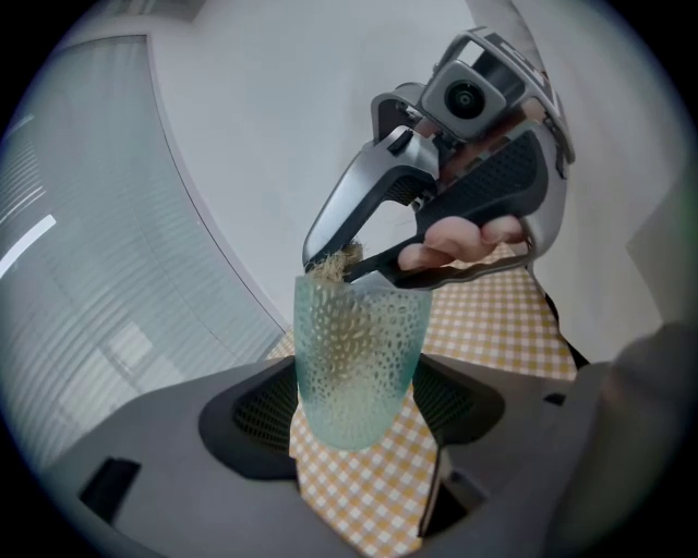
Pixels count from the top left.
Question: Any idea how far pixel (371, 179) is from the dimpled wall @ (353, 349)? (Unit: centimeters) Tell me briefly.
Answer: Between pixel (371, 179) and the dimpled wall @ (353, 349), the distance is 8.4 centimeters.

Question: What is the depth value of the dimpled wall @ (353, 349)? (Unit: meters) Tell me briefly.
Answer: The estimated depth of the dimpled wall @ (353, 349) from the camera is 0.079 meters.

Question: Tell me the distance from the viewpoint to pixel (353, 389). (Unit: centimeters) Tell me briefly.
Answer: In camera coordinates, pixel (353, 389) has a depth of 7.8 centimeters.

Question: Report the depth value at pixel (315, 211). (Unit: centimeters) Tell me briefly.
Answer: From where the picture was taken, pixel (315, 211) is about 53.1 centimeters away.

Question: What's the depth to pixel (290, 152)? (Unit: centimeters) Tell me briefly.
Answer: The estimated depth of pixel (290, 152) from the camera is 42.3 centimeters.

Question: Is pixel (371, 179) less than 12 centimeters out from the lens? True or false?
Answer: true

